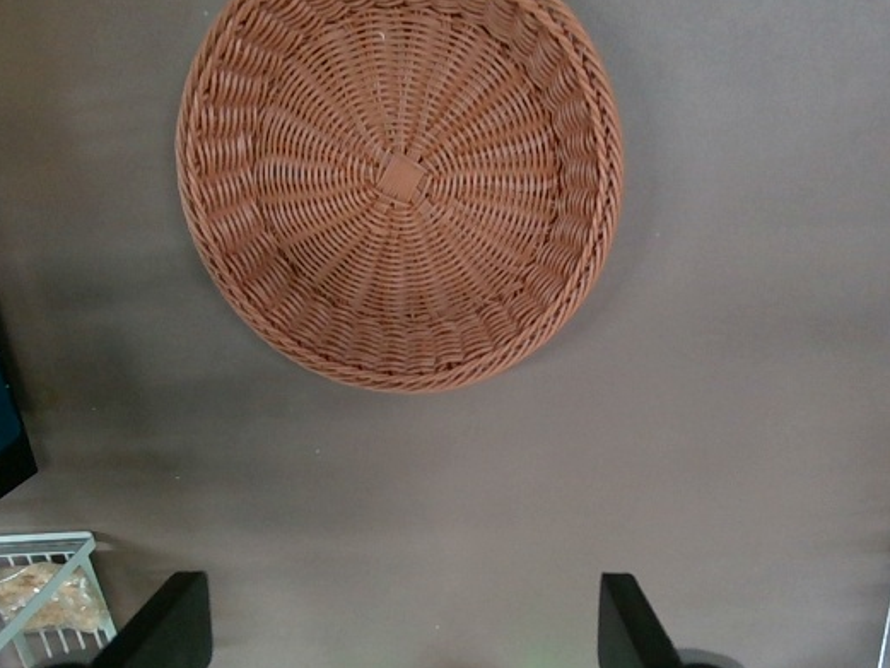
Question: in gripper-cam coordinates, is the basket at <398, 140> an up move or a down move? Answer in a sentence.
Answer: For the jaws to point directly at the basket at <398, 140>, the camera frame direction is up.

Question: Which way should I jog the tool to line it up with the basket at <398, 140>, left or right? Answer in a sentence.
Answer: The lateral correction needed for the basket at <398, 140> is to the left.

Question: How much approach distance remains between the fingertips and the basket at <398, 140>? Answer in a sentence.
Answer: The axial distance from the jaws to the basket at <398, 140> is 32.8cm.

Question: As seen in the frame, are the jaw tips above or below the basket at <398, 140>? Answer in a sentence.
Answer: In the frame, the jaw tips are below the basket at <398, 140>.

